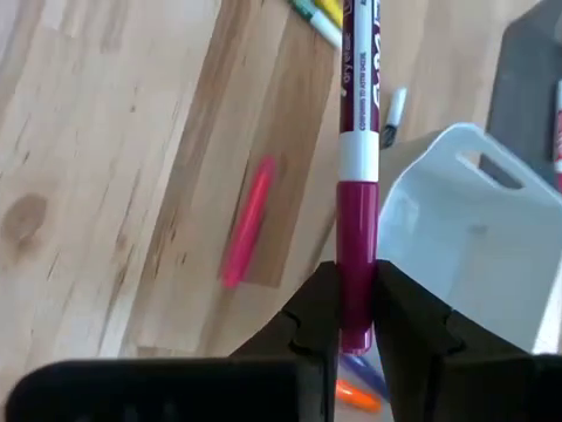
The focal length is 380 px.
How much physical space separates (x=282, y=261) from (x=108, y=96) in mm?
149

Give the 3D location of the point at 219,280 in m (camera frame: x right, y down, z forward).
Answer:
(-0.039, 0.046, 0.253)

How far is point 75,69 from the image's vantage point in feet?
0.756

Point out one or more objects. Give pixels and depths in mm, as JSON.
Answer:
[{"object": "maroon marker", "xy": [357, 152], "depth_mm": 97}, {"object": "pink marker", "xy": [248, 223], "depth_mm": 253}]

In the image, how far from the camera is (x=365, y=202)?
0.316 ft

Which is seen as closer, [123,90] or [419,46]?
[123,90]

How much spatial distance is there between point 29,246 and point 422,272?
26.2cm

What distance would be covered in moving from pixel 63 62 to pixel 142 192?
84mm

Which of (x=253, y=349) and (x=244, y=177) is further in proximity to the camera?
(x=244, y=177)

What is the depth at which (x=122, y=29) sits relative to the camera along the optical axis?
0.778 ft

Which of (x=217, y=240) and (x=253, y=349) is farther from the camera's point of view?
(x=217, y=240)

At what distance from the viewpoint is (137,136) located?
0.239 meters

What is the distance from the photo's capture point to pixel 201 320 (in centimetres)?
24.9

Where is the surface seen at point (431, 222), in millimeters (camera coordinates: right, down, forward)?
(123, 9, 296)

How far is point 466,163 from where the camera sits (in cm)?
24.3

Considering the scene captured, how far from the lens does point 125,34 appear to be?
238mm

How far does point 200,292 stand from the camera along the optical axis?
24.9 centimetres

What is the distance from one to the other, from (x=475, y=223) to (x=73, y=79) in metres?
0.293
